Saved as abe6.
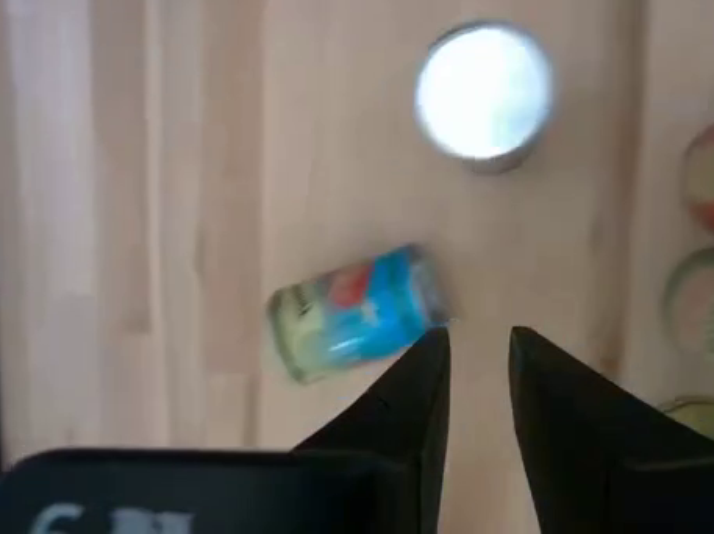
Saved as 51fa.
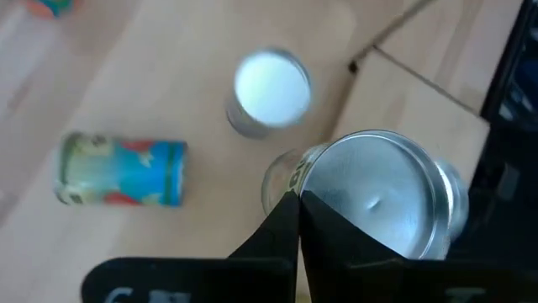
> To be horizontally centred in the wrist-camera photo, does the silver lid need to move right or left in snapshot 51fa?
Left
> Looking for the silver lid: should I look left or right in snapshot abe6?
Right
